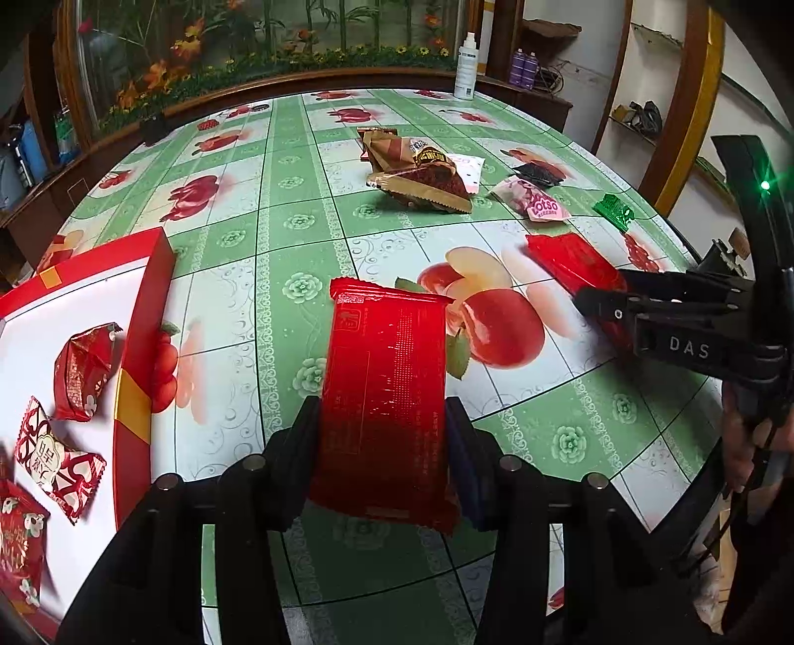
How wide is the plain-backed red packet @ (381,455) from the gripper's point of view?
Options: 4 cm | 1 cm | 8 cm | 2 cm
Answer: 4 cm
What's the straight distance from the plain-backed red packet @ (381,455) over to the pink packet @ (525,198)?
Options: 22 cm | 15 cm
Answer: 22 cm
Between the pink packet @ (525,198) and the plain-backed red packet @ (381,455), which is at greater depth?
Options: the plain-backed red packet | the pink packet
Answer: the pink packet
